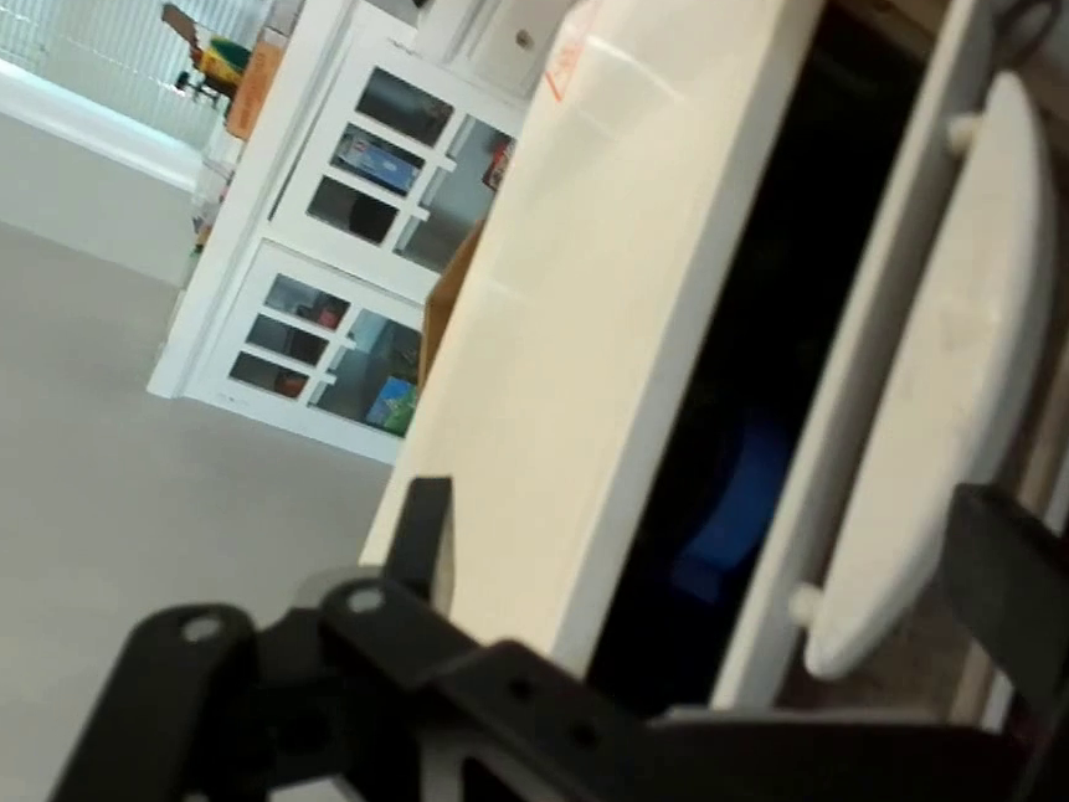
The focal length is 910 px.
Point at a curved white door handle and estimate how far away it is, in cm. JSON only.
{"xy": [942, 371], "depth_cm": 18.8}
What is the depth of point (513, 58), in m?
1.851
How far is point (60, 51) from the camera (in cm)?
219.5
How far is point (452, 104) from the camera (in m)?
1.934
